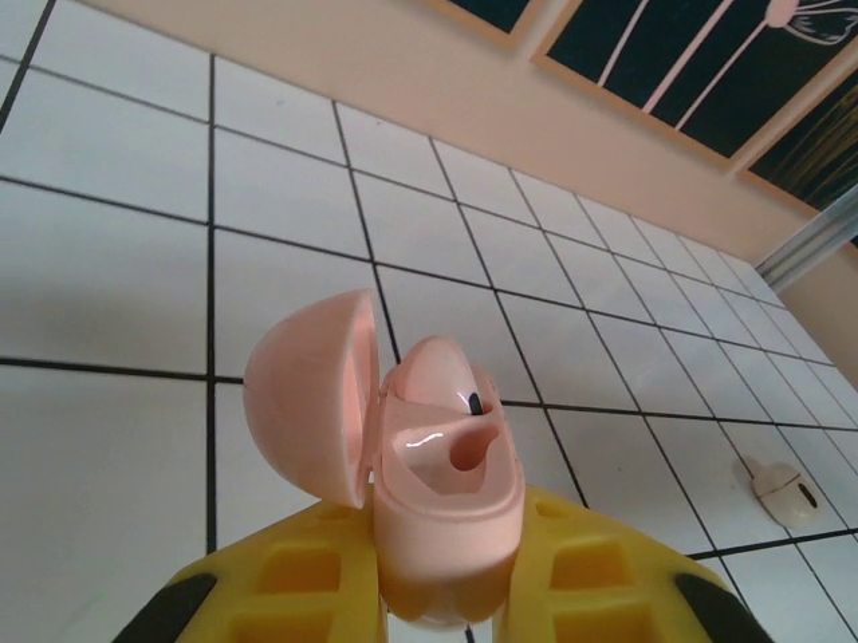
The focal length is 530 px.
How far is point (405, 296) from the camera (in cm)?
33.4
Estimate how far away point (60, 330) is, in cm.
21.0
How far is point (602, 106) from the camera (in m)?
0.532
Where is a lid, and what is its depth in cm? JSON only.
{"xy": [311, 375], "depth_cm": 6.4}
